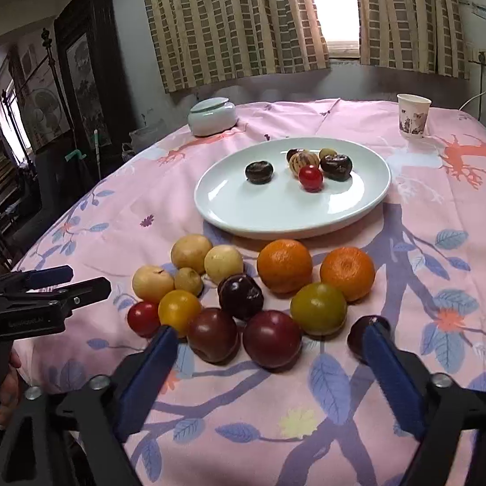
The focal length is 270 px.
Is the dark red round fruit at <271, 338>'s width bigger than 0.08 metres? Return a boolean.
False
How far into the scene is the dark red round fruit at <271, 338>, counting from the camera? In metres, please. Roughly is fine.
0.17 metres.
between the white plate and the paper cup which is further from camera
The paper cup.
